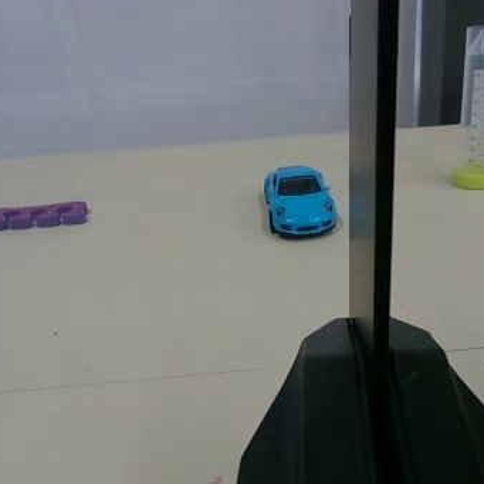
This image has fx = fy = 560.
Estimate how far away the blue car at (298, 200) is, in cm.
37.9
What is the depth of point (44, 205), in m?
0.47
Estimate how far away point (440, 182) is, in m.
0.46
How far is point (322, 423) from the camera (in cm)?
6.5
